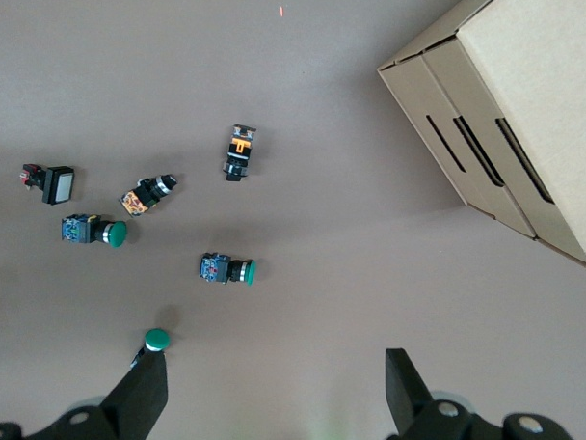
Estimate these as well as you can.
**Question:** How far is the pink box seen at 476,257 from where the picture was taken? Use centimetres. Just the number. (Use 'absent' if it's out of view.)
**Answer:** absent

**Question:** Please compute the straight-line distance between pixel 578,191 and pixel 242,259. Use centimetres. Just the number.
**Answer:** 42.5

